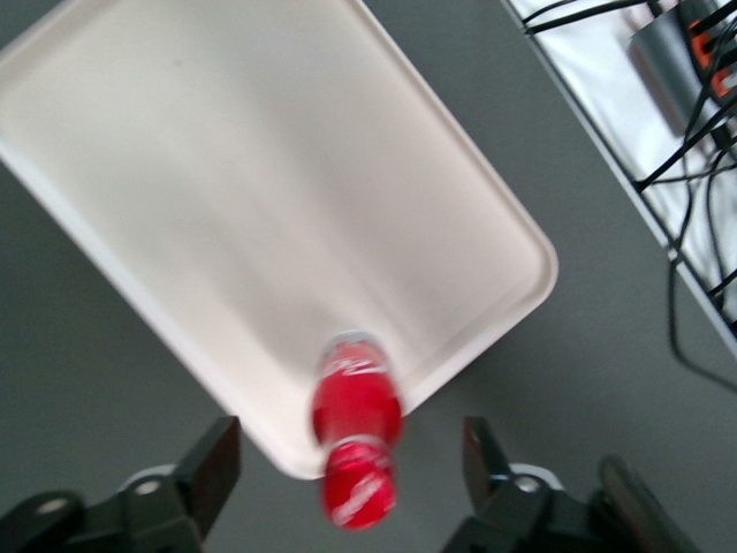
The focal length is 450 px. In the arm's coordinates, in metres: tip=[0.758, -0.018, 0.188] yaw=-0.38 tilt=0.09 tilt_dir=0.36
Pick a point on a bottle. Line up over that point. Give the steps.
Bottle: pixel (357, 408)
Where the gripper would land: (346, 332)
Offset right in the image ≈ 0.006 m
Offset up in the image ≈ -0.018 m
Image right, in the arm's axes = (cos(yaw), sin(yaw)) = (cos(-0.38), sin(-0.38)) = (0.929, -0.371)
Image up, in the arm's axes = (-sin(yaw), cos(yaw)) = (0.371, 0.929)
Move = offset right × image right + offset up × image up = 0.006 × (0.929, -0.371) + (-0.018) × (0.371, 0.929) = (-0.001, -0.019) m
Goal = tip + move = (0.758, -0.018) + (-0.001, -0.019) = (0.757, -0.037) m
Distance to move = √((-0.001)² + (-0.019)²) = 0.019 m
Already lined up (within 0.02 m)? 0.019 < 0.02, so yes
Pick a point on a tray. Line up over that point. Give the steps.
Tray: pixel (251, 161)
Where the gripper would land: (346, 332)
Offset right in the image ≈ -0.066 m
Offset up in the image ≈ 0.128 m
Image right, in the arm's axes = (cos(yaw), sin(yaw)) = (cos(-0.38), sin(-0.38)) = (0.929, -0.371)
Image up, in the arm's axes = (-sin(yaw), cos(yaw)) = (0.371, 0.929)
Move = offset right × image right + offset up × image up = -0.066 × (0.929, -0.371) + 0.128 × (0.371, 0.929) = (-0.014, 0.143) m
Goal = tip + move = (0.758, -0.018) + (-0.014, 0.143) = (0.744, 0.125) m
Distance to move = √((-0.014)² + 0.143²) = 0.144 m
Already lined up (within 0.02 m)? 0.144 ≥ 0.02, so no
